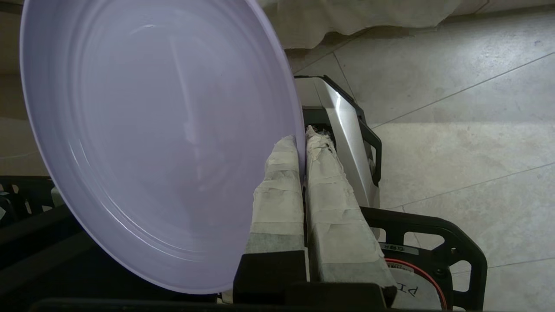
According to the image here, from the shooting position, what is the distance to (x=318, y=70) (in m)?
1.069

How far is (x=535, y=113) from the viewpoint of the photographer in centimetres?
85.6

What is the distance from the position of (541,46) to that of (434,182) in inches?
19.92

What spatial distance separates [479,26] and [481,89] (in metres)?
0.190

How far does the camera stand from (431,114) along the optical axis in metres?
0.964

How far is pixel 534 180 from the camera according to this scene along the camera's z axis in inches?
35.42

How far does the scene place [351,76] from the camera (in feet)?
3.381

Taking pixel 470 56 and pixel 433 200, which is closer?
pixel 470 56

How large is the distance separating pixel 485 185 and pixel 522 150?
153 millimetres

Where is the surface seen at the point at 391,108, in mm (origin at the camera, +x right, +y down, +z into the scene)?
(410, -176, 1008)

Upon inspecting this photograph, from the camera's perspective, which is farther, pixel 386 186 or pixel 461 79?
pixel 386 186

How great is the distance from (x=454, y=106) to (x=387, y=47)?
0.995 feet

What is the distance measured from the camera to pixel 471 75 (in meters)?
0.891

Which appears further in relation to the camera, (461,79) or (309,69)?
(309,69)

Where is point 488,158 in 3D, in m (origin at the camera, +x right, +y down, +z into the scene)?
(0.710, 0.005, 0.935)

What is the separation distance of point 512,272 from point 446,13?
957mm

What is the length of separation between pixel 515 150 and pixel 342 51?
2.168ft

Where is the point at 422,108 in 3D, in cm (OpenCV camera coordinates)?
(50.4, -16.8, 96.9)

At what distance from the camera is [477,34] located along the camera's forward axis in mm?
858

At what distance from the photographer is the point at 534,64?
2.712 feet

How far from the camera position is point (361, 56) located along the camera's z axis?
99.8 centimetres
